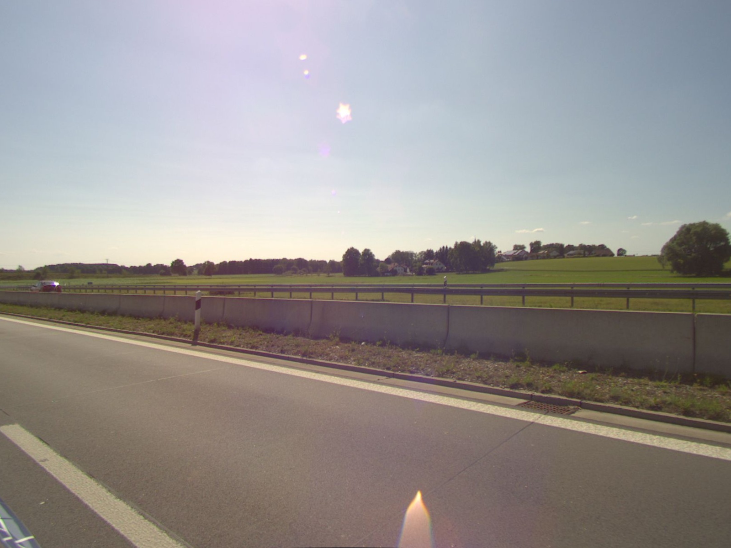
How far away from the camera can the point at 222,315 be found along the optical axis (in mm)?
12494

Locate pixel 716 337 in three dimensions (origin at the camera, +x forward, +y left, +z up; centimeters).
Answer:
(577, -431, -75)

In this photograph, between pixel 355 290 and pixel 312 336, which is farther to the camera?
pixel 355 290

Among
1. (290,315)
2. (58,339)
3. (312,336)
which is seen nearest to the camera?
(312,336)

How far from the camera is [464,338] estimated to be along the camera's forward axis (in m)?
7.86

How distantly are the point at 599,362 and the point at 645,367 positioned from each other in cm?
55

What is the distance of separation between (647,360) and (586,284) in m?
13.2

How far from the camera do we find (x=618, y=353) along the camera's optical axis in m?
6.37

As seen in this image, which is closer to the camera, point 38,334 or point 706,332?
point 706,332

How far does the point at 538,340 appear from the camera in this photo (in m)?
7.10

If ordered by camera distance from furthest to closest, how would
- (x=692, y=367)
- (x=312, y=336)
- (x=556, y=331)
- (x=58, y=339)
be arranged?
1. (x=58, y=339)
2. (x=312, y=336)
3. (x=556, y=331)
4. (x=692, y=367)

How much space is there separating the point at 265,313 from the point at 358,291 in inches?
595

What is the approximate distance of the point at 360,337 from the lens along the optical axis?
919 cm

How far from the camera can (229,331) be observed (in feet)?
37.7

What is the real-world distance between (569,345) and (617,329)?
0.67 metres

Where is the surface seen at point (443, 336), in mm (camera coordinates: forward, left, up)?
(8078, -1368, -1075)

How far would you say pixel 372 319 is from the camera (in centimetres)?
921

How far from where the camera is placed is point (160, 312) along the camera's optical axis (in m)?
14.8

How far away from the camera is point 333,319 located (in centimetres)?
987

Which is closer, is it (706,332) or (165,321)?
(706,332)

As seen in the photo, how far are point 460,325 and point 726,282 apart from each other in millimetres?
12742

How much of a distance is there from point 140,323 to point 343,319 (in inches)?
329

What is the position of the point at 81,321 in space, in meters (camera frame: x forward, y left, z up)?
(16.48, 10.52, -1.71)
